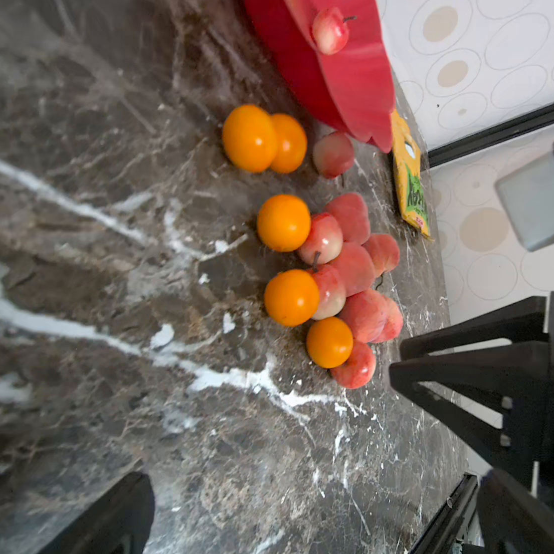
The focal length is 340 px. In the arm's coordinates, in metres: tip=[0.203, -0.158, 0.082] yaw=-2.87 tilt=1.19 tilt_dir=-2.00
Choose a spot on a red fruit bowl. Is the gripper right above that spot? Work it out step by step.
Red fruit bowl: pixel (358, 91)
Spot straight below the gripper: (151, 468)
Error right in the picture ~ 0.165 m
Error up in the picture ~ 0.320 m
Picture right, in the arm's axes = (cos(yaw), sin(yaw)) = (cos(-2.87), sin(-2.87)) = (-0.963, -0.268)
Picture up, in the arm's axes = (-sin(yaw), cos(yaw)) = (0.268, -0.963)
Move = error right * picture right + error up * picture up = 0.165 * (-0.963, -0.268) + 0.320 * (0.268, -0.963) = (-0.073, -0.352) m
Goal = tip + move = (0.203, -0.158) + (-0.073, -0.352) = (0.130, -0.510) m
Distance to move = sqrt((-0.073)**2 + (-0.352)**2) = 0.359 m
Lined up (within 0.02 m)? 0.359 >= 0.02, so no
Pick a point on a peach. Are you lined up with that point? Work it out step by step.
Peach: pixel (354, 374)
Spot straight below the gripper: (151, 468)
Error right in the picture ~ 0.135 m
Error up in the picture ~ 0.044 m
Picture right, in the arm's axes = (cos(yaw), sin(yaw)) = (cos(-2.87), sin(-2.87)) = (-0.963, -0.268)
Picture up, in the arm's axes = (-sin(yaw), cos(yaw)) = (0.268, -0.963)
Move = error right * picture right + error up * picture up = 0.135 * (-0.963, -0.268) + 0.044 * (0.268, -0.963) = (-0.118, -0.079) m
Goal = tip + move = (0.203, -0.158) + (-0.118, -0.079) = (0.085, -0.237) m
Distance to move = sqrt((-0.118)**2 + (-0.079)**2) = 0.142 m
Lined up (within 0.02 m)? 0.142 >= 0.02, so no
